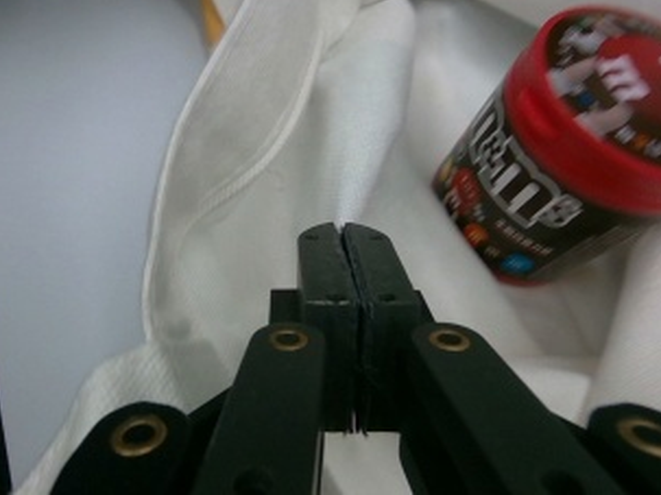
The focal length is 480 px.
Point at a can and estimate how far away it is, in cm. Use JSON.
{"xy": [601, 145], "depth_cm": 11.6}
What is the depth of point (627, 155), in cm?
11.5
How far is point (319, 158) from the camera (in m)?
0.16
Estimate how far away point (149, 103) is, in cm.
19.3
